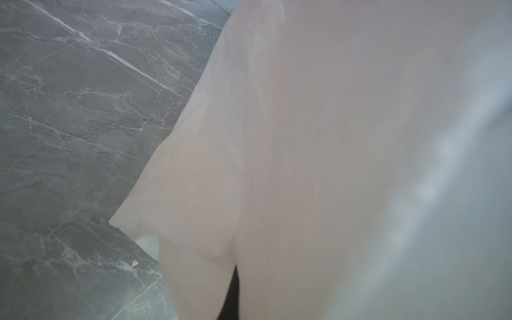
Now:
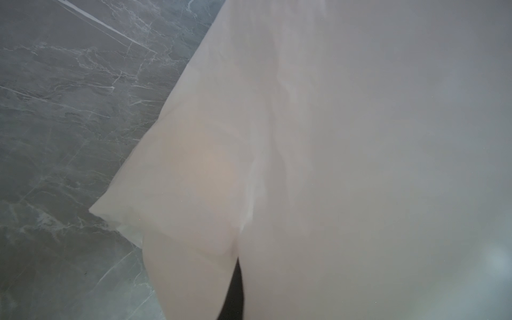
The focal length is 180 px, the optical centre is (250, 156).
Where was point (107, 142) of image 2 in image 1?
[131, 181]
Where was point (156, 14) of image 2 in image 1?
[186, 61]
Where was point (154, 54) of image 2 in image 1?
[181, 99]
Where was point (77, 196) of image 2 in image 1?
[99, 233]
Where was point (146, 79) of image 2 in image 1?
[171, 121]
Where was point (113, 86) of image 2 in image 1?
[141, 128]
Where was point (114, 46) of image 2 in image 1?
[147, 91]
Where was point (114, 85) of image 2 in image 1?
[142, 127]
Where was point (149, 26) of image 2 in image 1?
[178, 72]
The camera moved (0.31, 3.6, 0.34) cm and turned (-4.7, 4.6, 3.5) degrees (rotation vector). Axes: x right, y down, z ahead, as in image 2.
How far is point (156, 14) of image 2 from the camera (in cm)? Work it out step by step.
Same point in image 1: (186, 61)
Lens distortion: small, but non-square pixels can throw off triangulation
Depth by eye: about 25.3 cm
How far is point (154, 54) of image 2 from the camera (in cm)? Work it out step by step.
Same point in image 1: (181, 99)
Lens distortion: small, but non-square pixels can throw off triangulation
Depth by eye: about 24.2 cm
